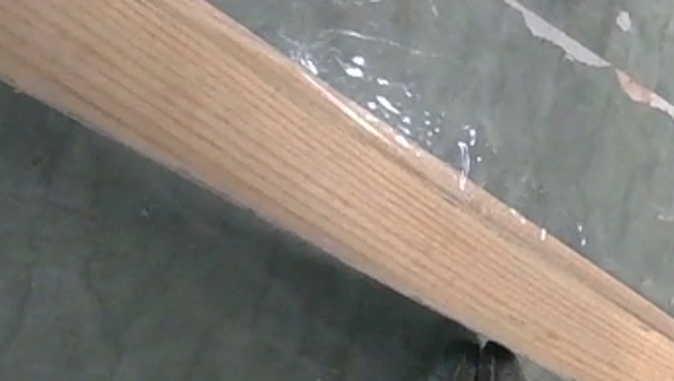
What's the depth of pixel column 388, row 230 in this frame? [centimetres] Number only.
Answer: 14
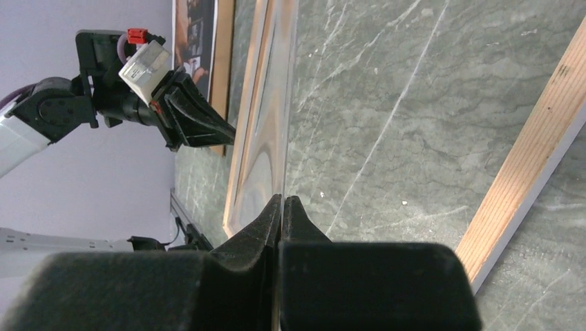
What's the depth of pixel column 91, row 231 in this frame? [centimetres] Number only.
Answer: 77
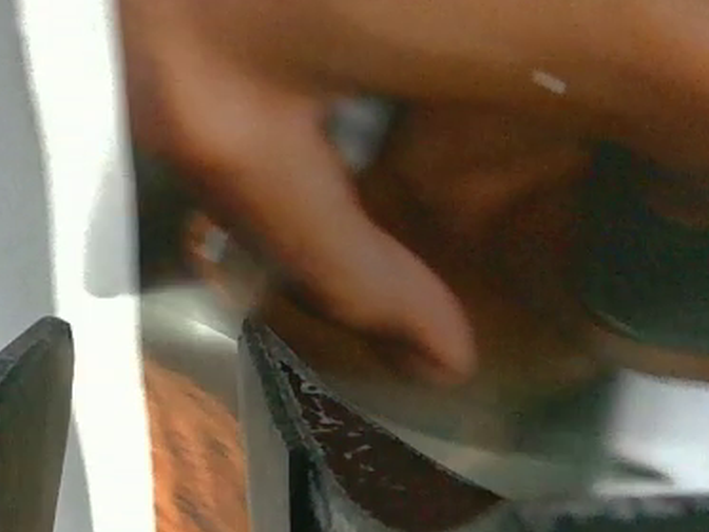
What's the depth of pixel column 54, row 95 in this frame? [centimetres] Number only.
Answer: 13
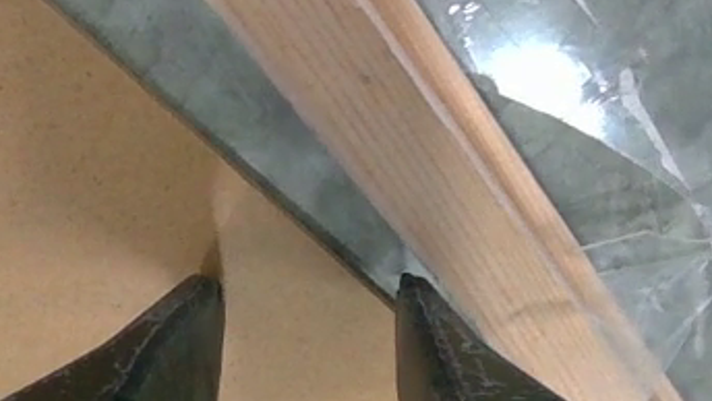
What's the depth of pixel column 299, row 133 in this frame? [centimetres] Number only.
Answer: 14
